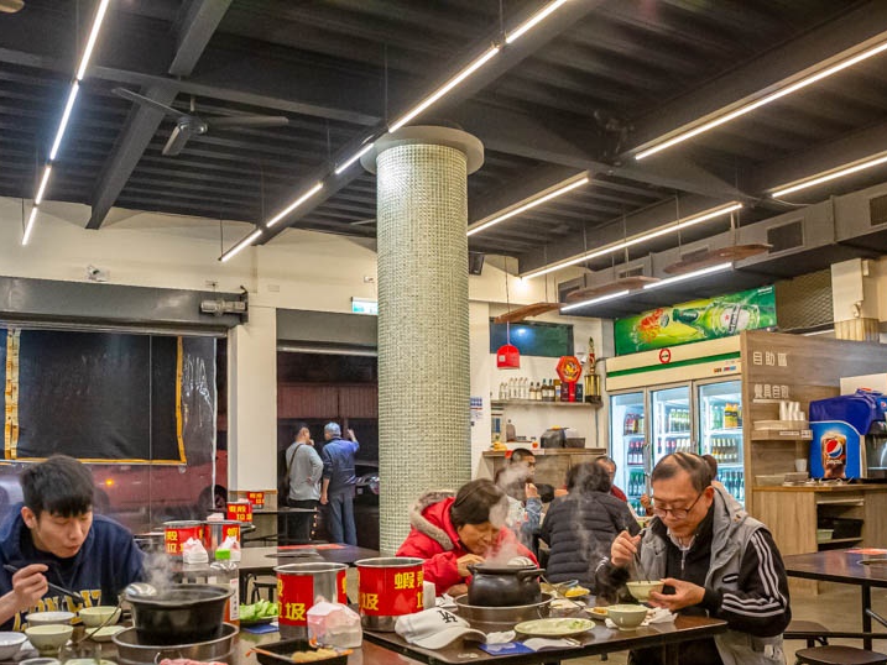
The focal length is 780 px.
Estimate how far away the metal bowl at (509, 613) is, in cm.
239.6
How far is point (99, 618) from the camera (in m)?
2.309
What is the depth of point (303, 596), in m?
2.254
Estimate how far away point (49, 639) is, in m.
1.982
